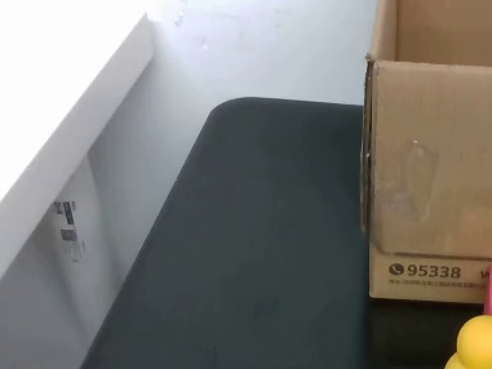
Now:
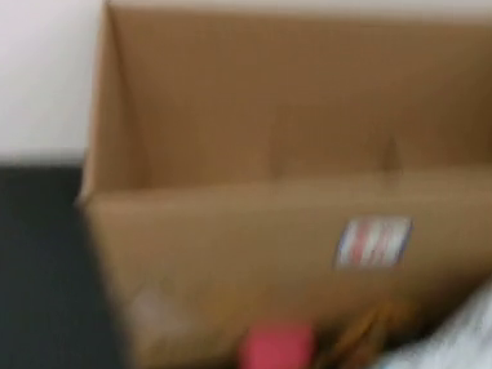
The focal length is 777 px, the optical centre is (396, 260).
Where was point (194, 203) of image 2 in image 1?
[477, 82]
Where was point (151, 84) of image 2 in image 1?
[421, 29]
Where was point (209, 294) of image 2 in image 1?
[459, 214]
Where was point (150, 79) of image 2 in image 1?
[422, 23]
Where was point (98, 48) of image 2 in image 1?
out of view
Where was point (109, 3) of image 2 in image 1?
out of view
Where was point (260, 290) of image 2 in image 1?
out of view
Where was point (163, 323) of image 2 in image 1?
[402, 239]
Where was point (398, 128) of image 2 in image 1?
out of view
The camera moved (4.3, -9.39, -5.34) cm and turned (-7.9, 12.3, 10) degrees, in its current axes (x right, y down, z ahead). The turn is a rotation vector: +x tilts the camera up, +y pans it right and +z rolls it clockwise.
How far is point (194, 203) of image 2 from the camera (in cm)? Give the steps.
In image 1: (477, 82)
Lens distortion: small
Corrected for the turn = (477, 82) rotated by (7.9, -12.3, -10) degrees = (266, -33)
Disparity in y = -33 - 203 = -236 px
Pixels from centre = -33 - 260 = -293 px
Depth = (focal length * move down - pixels from centre * move ahead) / disparity = (777 * (-9.39) - (-293) * (-5.34)) / (-236) = (-7296.03 - 1564.62) / (-236) = -8860.65 / (-236) = 37.5 cm
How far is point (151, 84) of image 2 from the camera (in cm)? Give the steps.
In image 1: (421, 29)
Lens distortion: small
Corrected for the turn = (421, 29) rotated by (7.9, -12.3, -10) degrees = (196, -86)
Disparity in y = -86 - 84 = -170 px
Pixels from centre = -86 - 260 = -346 px
Depth = (focal length * move down - pixels from centre * move ahead) / disparity = (777 * (-9.39) - (-346) * (-5.34)) / (-170) = (-7296.03 - 1847.64) / (-170) = -9143.67 / (-170) = 53.8 cm
